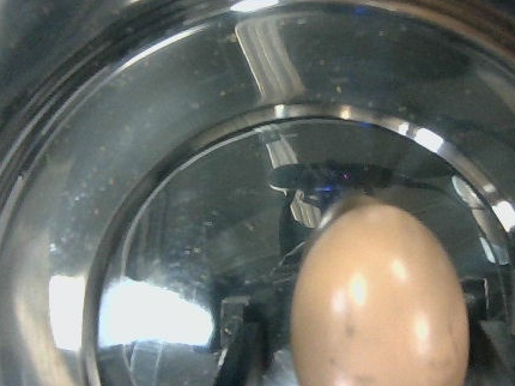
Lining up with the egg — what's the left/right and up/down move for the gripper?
Right: 1 mm, up: 18 mm.

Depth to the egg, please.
135 mm.

